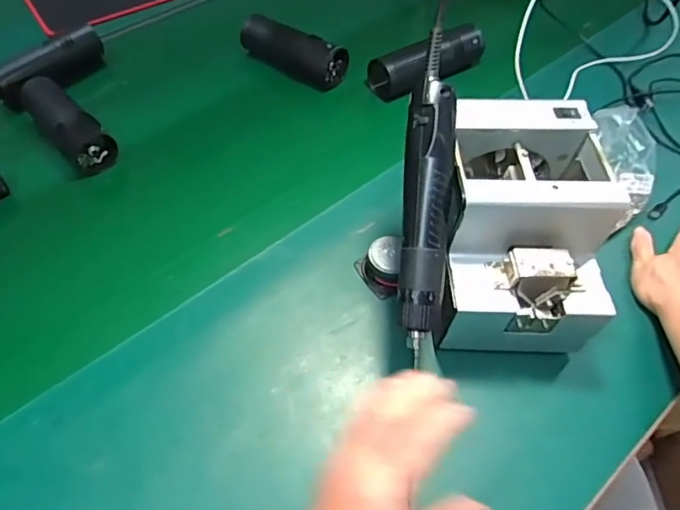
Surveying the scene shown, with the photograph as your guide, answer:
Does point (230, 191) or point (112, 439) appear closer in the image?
point (112, 439)

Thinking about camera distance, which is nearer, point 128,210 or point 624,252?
point 624,252

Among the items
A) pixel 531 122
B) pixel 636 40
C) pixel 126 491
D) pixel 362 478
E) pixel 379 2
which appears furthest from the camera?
pixel 379 2

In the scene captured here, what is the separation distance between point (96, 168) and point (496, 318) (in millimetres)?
487

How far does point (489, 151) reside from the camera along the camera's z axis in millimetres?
479

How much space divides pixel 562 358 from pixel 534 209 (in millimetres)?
156

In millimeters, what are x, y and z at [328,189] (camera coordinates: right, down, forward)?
(-17, -84, 651)

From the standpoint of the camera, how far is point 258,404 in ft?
1.46

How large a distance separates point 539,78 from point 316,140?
31.0 centimetres

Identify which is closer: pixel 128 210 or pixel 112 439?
pixel 112 439

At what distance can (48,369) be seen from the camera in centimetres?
68.5

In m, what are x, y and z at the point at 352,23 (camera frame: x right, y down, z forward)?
(0.019, -0.402, 0.875)

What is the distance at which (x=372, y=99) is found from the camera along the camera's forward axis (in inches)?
27.67

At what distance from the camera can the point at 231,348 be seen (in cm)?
48.5

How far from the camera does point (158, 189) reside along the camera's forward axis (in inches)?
25.83

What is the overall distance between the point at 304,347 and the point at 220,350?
8.0 cm

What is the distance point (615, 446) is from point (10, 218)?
0.72 m

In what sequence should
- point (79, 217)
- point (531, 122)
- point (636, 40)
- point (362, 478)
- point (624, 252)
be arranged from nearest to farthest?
point (362, 478)
point (531, 122)
point (624, 252)
point (79, 217)
point (636, 40)

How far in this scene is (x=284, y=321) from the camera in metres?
0.51

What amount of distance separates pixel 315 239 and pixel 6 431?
334 mm

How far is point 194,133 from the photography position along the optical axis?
67.7 cm

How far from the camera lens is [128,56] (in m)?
0.76

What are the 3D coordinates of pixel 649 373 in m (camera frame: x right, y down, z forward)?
(0.264, 0.101, 0.489)
